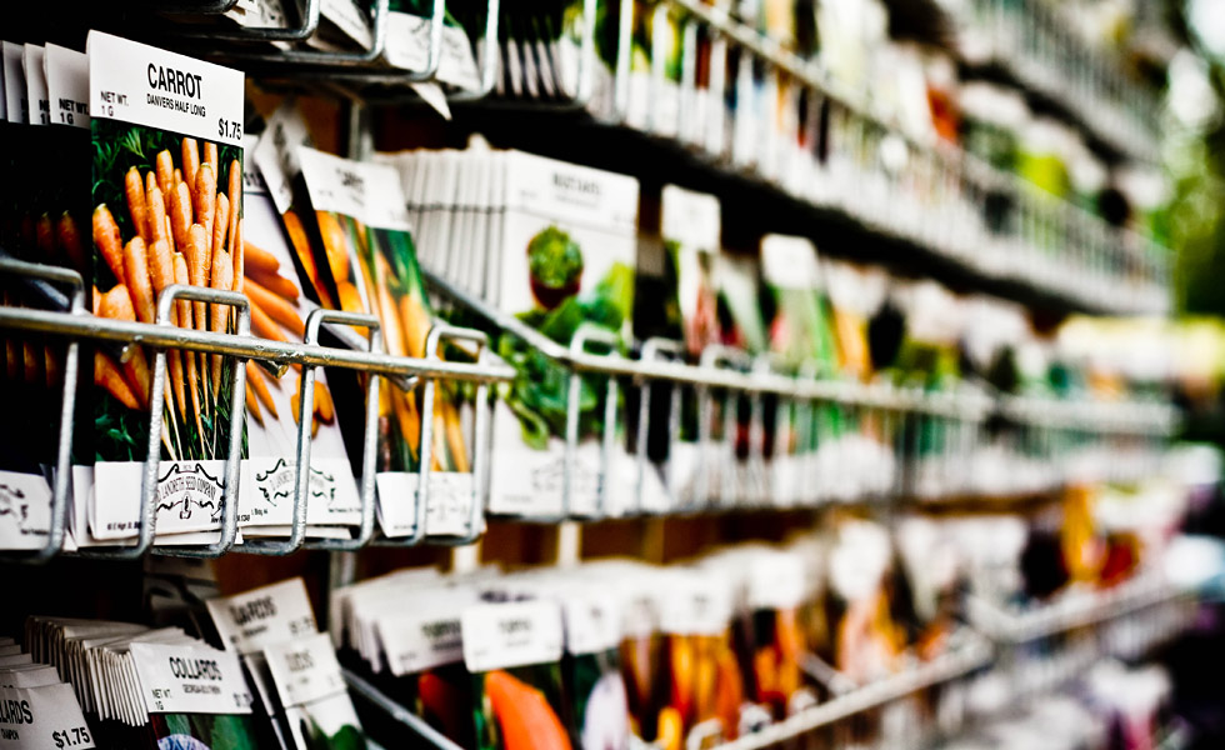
Query: Please report the distance between the lens and the carrot packet photo of carrots located at x=151, y=256.
(a) 57 centimeters
(b) 22 centimeters
(c) 35 centimeters
(d) 94 centimeters
Result: (a) 57 centimeters
Query: What depth would a depth sensor at the camera report for the surface at x=75, y=179?
(a) 58 centimeters
(b) 92 centimeters
Result: (a) 58 centimeters
Query: Under 80 centimeters from the camera, the surface at x=156, y=108?
(a) No
(b) Yes
Result: (b) Yes
Query: Tell me how far into the scene the surface at x=176, y=444 sits, measured from the camera.
(a) 40 centimeters
(b) 57 centimeters
Result: (b) 57 centimeters
Query: Where along the depth axis is the surface at x=186, y=208, counting from the camera?
(a) 59 centimeters
(b) 35 centimeters
Result: (a) 59 centimeters
Query: Not the pixel distance, the real one: how far is the surface at x=75, y=179 from the carrot packet photo of carrots located at x=151, y=256, in centimeters? No need to be exact.
Result: 3 centimeters
Query: Say how far the surface at x=186, y=208 is from the surface at x=176, y=444.
(a) 13 centimeters
(b) 7 centimeters
Result: (b) 7 centimeters
